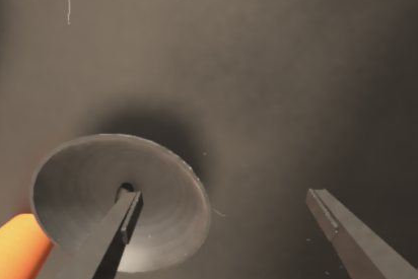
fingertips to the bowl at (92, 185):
5.3 inches
